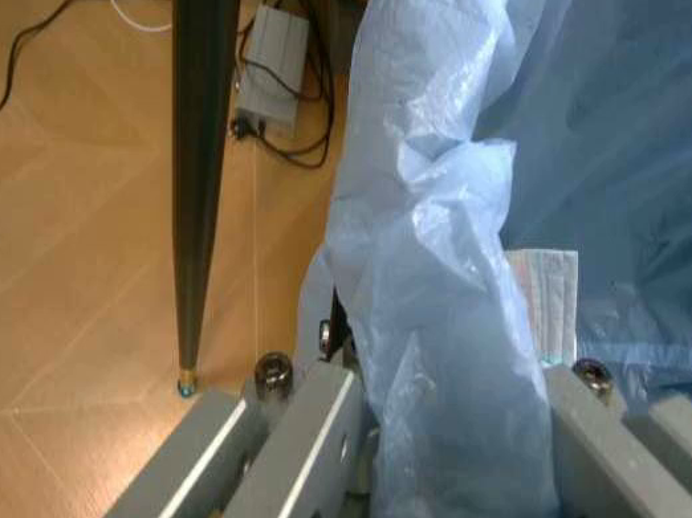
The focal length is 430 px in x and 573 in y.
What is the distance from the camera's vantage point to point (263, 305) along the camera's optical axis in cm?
87.0

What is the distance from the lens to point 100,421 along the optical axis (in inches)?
29.28

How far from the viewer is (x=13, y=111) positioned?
34.73 inches

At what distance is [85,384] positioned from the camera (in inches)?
29.80

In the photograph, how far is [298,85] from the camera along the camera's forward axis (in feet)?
3.318

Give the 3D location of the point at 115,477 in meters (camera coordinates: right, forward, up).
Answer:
(-0.373, 0.723, -0.267)

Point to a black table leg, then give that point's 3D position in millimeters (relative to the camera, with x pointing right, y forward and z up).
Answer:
[202, 150], at (-126, 386, 73)

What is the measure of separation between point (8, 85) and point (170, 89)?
0.302m

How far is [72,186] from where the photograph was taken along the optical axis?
86.1 centimetres

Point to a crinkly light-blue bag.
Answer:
(459,323)

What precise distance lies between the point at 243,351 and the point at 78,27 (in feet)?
2.211

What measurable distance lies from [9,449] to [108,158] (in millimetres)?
427

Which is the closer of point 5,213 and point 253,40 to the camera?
point 5,213

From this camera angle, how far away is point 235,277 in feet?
2.875

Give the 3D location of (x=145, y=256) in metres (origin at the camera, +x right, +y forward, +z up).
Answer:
(-0.385, 0.849, 0.004)

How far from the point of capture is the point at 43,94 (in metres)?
0.906

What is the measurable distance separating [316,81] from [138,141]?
423 mm

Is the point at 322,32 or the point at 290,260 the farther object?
the point at 322,32
